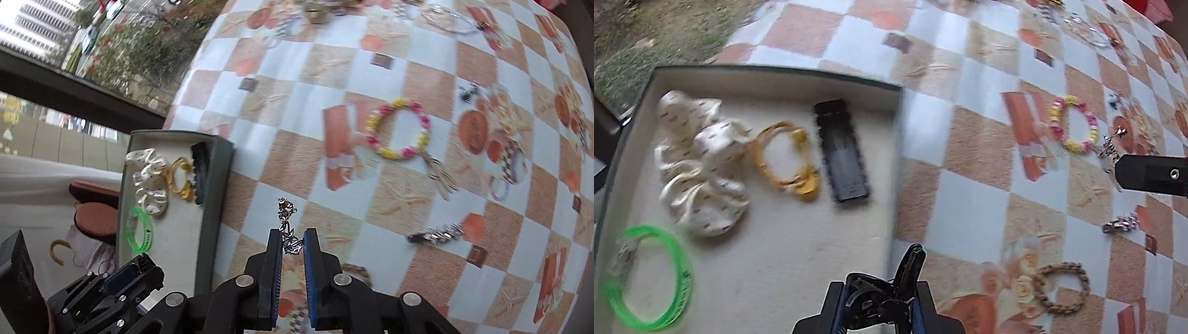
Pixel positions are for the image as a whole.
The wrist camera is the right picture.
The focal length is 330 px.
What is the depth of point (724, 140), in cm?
19.2
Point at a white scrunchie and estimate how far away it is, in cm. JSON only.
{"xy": [701, 168], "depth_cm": 20.0}
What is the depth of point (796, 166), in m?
0.234
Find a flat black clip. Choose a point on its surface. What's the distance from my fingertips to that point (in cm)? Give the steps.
Where the fingertips would meet: at (879, 293), depth ≈ 13.1 cm
Flat black clip: at (842, 155), depth ≈ 23.7 cm
Ahead = object depth - fingertip depth = 23.7 - 13.1 = 10.6 cm
Right of the fingertips ≈ -2.7 cm
Down from the fingertips ≈ -7.3 cm
Total distance = sqrt(ahead^2 + right^2 + down^2) = sqrt(10.6^2 + (-2.7)^2 + (-7.3)^2) = 13.2 cm
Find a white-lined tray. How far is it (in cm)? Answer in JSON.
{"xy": [770, 269], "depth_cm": 21.2}
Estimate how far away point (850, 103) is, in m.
0.248
